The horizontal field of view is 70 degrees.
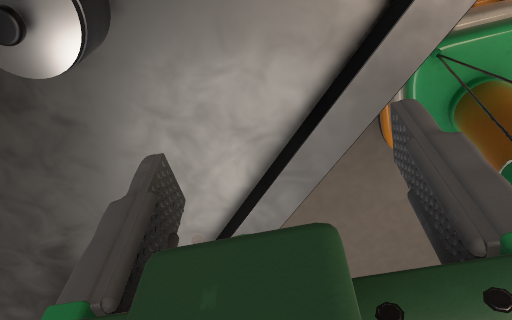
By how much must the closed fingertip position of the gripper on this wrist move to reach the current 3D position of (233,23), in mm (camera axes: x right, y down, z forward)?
(-33, -139, 219)

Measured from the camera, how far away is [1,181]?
0.50 meters

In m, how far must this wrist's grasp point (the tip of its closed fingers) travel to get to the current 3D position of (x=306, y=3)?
0.26

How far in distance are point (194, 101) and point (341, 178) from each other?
3.985 ft

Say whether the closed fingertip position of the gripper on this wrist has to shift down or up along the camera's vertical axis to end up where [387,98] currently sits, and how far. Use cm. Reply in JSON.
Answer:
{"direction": "up", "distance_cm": 6.2}

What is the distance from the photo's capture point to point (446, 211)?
95 mm

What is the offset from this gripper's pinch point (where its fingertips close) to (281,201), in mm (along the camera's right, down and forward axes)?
(22, 54, 299)

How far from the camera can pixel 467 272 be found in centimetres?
6.6

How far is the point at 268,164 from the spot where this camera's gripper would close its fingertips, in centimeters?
31.6

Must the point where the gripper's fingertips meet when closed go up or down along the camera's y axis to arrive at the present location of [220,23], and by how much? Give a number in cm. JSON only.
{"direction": "up", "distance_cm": 13.9}

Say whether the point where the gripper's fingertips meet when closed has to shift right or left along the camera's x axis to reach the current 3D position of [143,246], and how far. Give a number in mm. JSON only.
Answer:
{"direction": "left", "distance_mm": 48}

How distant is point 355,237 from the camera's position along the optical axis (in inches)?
68.65

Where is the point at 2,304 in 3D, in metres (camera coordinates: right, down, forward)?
(-0.451, 0.257, 0.650)

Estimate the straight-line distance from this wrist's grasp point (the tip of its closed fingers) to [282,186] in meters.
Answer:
0.29

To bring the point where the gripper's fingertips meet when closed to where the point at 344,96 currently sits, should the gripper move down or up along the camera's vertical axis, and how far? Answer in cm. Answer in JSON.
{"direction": "up", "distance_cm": 6.4}

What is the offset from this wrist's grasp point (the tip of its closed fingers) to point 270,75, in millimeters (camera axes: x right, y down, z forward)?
(6, -92, 249)

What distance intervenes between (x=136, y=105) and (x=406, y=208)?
1.49 meters

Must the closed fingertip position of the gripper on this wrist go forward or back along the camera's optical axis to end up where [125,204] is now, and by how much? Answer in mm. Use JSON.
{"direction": "back", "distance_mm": 28}

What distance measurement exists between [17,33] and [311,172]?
31.4 cm

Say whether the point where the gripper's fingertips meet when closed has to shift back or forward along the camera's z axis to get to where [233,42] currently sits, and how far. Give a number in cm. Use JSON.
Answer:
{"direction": "forward", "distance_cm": 23.0}
